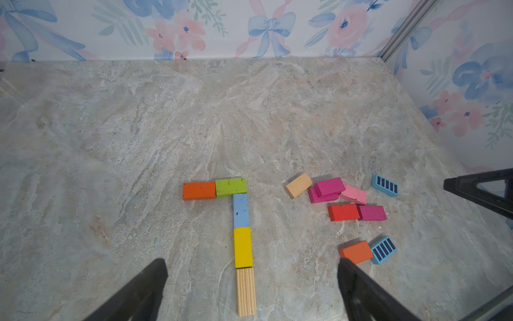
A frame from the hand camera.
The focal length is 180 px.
Question: Measure the sideways offset of the yellow block at [243, 247] from the jaws.
Answer: The lateral shift required before the jaws line up with the yellow block at [243, 247] is 0.016 meters left.

Question: What is the depth value of the light blue block at [241, 210]?
Answer: The distance between the lens and the light blue block at [241, 210] is 0.343 meters.

Question: I need to know whether the green block at [230, 186] is less than 0.2 meters from the hand's fingertips. Answer yes or no.
Answer: no

Question: Are my fingertips within 0.48 meters of the lined wood block at [245, 291]? Answer yes or no.
Answer: yes

Question: Which side of the fingers is the orange block at [198, 190] on, and how far over?
Answer: The side offset from the fingertips to the orange block at [198, 190] works out to 0.104 meters left.

Question: Estimate the left/right move needed to align the gripper with the light blue block at [241, 210].
Answer: Taken left-right from the claw, the light blue block at [241, 210] is located 0.021 meters left.

Question: The orange block at [198, 190]: still ahead of the fingertips after they advance 0.1 meters in the direction they face? Answer yes or no.
Answer: yes

